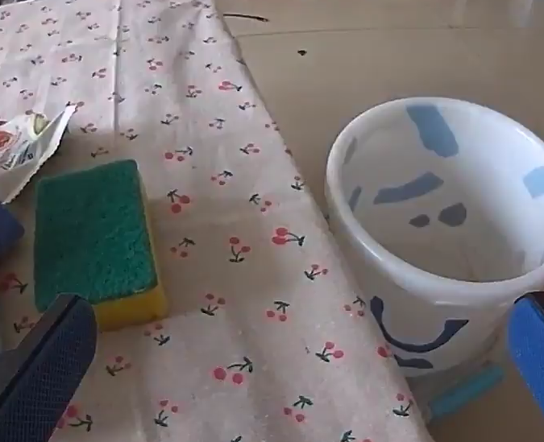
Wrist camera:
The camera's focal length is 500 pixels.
- the spot at pixel [274, 156] observed depth: 32.1 centimeters.
- the spot at pixel [476, 299] observed depth: 26.7 centimeters.
- the spot at pixel [473, 98] observed depth: 90.8 centimeters.
